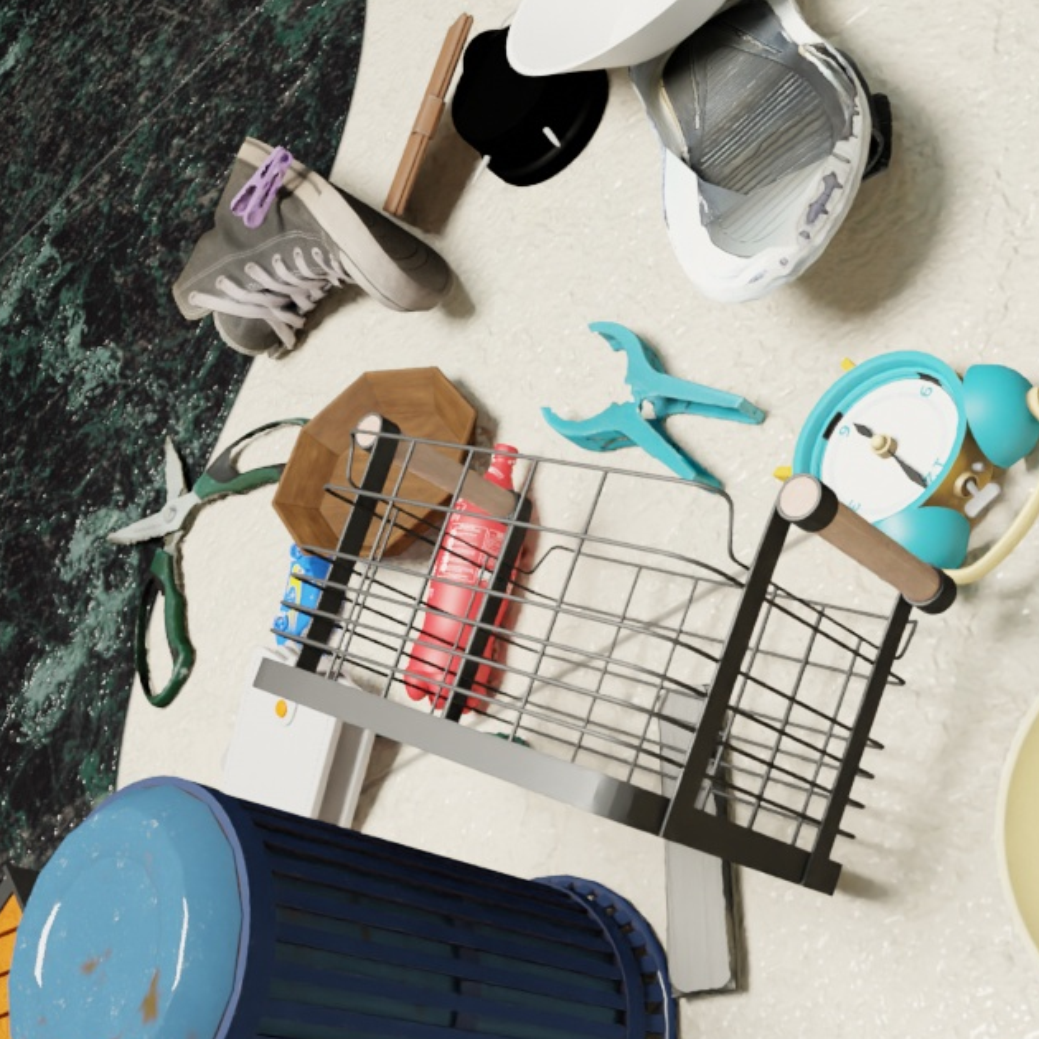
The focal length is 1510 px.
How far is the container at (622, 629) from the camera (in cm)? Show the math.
Edge pixels: (333, 554), (871, 736)
Real span across the line of sight ≈ 23.0 cm
Span in pixels = sqrt((871 - 333)^2 + (736 - 554)^2) = 568 px
Distance = focal length * real span / span in pixels = 1510 * 23.0 / 568 = 61.1 cm
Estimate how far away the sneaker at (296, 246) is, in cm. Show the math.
Edge pixels: (234, 159), (446, 297)
Real span across the line of sight ≈ 15.5 cm
Span in pixels = sqrt((446 - 234)^2 + (297 - 159)^2) = 253 px
Distance = focal length * real span / span in pixels = 1510 * 15.5 / 253 = 92.5 cm
